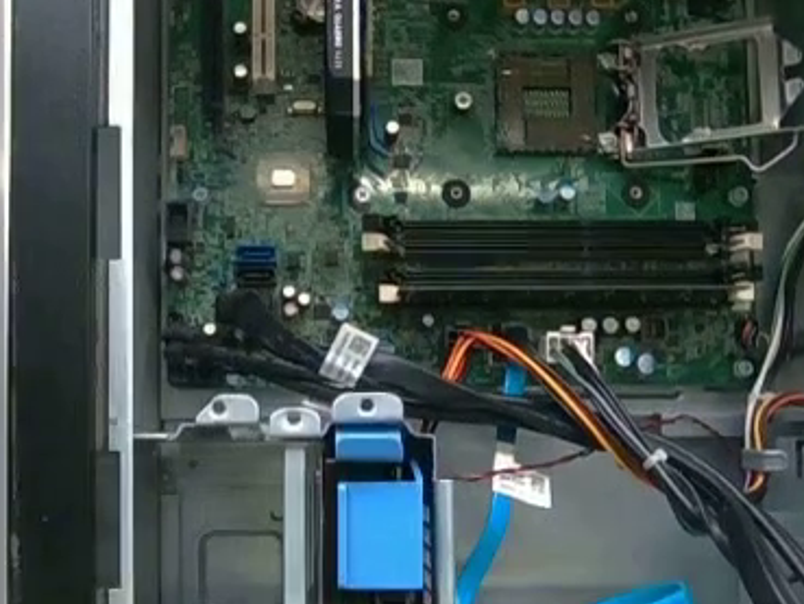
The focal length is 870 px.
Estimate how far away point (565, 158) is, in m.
0.358
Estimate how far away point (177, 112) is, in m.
0.354
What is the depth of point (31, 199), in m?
0.195
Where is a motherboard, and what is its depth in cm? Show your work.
Position in the image: (404, 90)
Opposite edges: (168, 133), (720, 133)
Apparent size = 720 - 168 = 552 px
True size: about 22.1 cm
Depth = focal length * true size / apparent size = 870 * 22.1 / 552 = 34.8 cm
